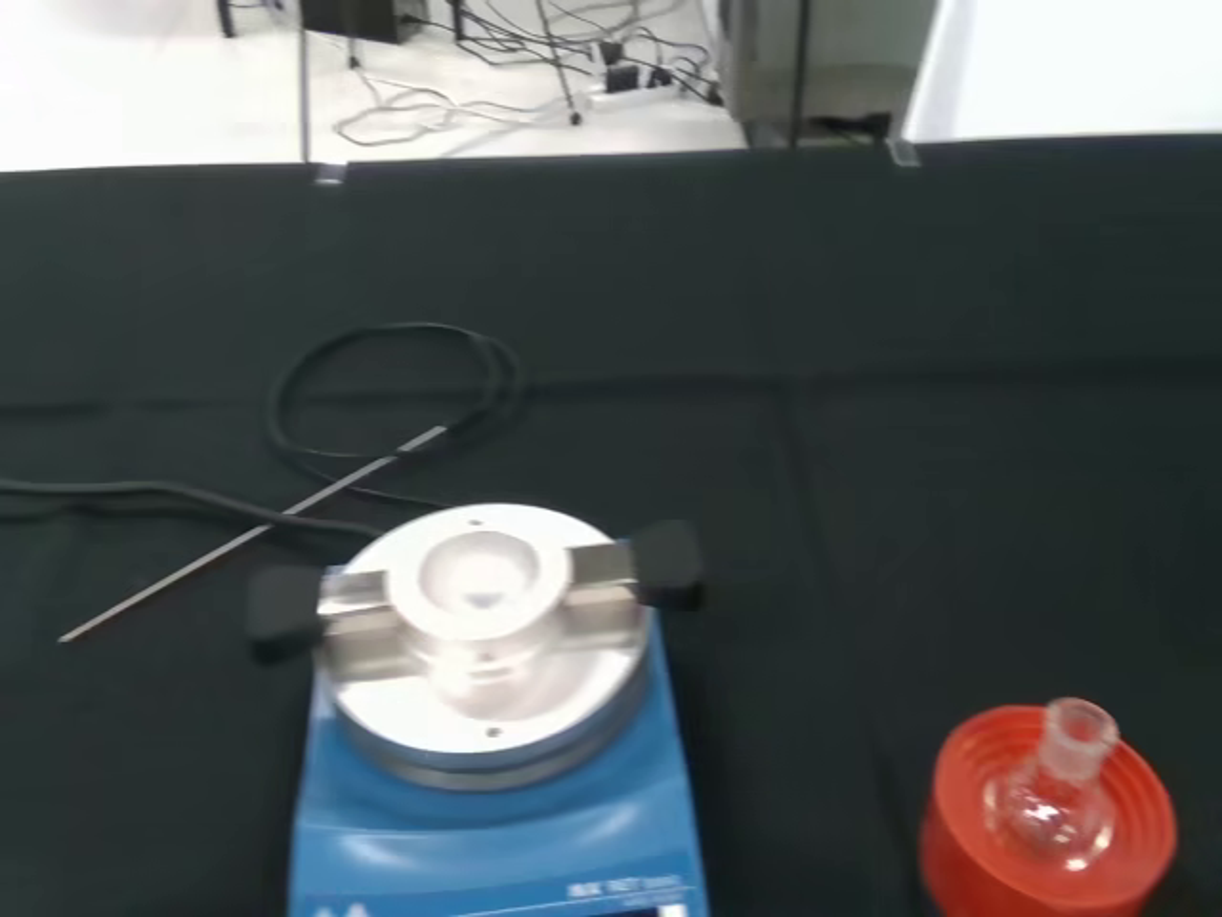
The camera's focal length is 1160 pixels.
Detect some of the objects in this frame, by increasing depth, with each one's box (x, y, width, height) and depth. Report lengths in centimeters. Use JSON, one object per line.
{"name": "silver metal heating block", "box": [262, 504, 439, 287], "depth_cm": 46.9}
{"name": "red plastic container", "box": [922, 707, 254, 210], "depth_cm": 47.2}
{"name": "clear glass flask", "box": [983, 699, 136, 172], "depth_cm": 47.4}
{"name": "black cable", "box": [0, 323, 523, 218], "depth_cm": 76.8}

